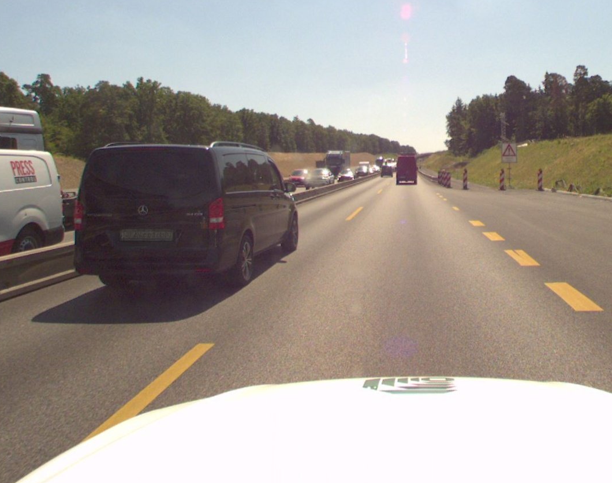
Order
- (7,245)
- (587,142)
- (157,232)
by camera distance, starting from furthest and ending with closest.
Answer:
(587,142)
(7,245)
(157,232)

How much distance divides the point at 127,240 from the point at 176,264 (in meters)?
0.56

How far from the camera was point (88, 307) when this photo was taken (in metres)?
6.90

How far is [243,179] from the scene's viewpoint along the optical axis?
763cm

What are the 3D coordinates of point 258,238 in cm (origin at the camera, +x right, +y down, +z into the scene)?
(-63, -8, 861)

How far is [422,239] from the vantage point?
466 inches

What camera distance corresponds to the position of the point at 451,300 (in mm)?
6442

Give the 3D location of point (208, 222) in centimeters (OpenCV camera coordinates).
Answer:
(-100, -23, 639)

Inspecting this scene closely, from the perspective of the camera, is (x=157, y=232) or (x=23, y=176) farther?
(x=23, y=176)

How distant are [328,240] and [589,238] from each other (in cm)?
561

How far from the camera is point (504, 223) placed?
48.5ft

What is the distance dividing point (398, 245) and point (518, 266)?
10.8ft

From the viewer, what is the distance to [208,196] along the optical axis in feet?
21.0

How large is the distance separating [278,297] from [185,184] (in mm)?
1798

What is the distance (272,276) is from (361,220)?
28.5ft

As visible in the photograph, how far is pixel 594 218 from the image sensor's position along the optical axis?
15.2m

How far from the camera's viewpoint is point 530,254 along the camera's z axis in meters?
9.39

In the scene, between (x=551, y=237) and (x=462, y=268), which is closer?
(x=462, y=268)

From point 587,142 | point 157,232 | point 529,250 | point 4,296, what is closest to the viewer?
point 157,232

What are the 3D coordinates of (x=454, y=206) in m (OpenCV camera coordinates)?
(5.94, -1.31, 21.44)

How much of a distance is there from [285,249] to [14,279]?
12.9ft

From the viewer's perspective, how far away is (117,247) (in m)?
6.31

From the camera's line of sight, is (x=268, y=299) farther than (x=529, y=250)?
No
